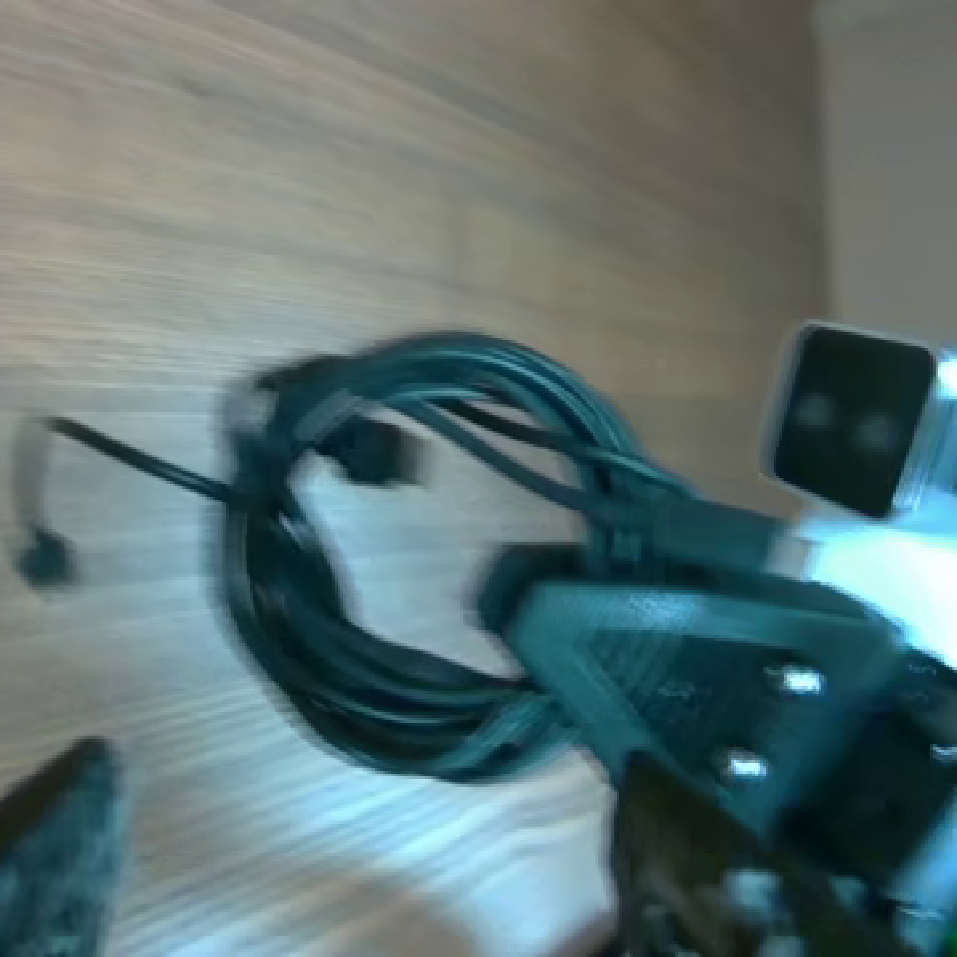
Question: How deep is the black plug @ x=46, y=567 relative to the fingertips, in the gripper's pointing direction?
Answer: 18.2 cm

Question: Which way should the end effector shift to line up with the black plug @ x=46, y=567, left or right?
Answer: Left

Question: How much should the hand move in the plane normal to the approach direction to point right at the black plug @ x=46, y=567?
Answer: Left: 11.3 cm, down: 8.5 cm

